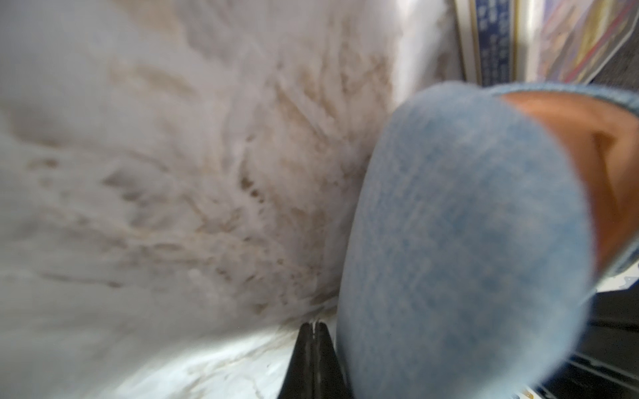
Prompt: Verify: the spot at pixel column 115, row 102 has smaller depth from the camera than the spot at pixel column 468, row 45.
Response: Yes

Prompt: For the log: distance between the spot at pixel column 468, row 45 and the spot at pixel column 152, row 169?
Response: Roughly 8.6 cm

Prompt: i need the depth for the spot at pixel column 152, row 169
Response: Roughly 4.4 cm

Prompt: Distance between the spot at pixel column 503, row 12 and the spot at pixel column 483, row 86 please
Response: Roughly 2.1 cm

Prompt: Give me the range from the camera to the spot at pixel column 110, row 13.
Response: Roughly 3.2 cm

